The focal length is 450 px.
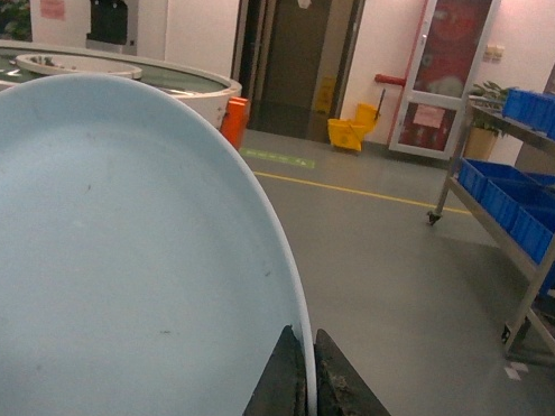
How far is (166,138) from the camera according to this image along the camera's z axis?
12.7 cm

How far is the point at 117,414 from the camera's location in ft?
0.368

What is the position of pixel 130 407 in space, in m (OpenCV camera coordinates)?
(-0.038, 0.052, 0.112)

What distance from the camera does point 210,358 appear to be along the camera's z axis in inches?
4.40

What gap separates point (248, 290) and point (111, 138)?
0.225 ft

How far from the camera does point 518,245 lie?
2127 millimetres

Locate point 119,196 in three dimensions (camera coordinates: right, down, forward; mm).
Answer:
(-48, -3, 135)

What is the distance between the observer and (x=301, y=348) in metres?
0.086

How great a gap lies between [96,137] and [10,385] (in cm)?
7.8

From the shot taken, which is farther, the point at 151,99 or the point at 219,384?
the point at 151,99

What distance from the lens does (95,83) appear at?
0.136 m

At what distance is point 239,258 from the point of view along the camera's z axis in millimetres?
110

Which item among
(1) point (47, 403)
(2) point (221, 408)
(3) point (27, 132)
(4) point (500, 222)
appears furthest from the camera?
(4) point (500, 222)

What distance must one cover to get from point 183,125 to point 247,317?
0.180 ft

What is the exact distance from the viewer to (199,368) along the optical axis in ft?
0.365

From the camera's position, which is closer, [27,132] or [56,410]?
[56,410]

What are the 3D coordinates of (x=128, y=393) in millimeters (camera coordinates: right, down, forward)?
(-39, 49, 114)

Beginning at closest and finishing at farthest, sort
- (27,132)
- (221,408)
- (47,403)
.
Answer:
(221,408) < (47,403) < (27,132)

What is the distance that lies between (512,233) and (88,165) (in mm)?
2391

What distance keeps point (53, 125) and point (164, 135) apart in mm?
46

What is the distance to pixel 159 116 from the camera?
12.7 centimetres

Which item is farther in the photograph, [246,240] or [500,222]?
[500,222]
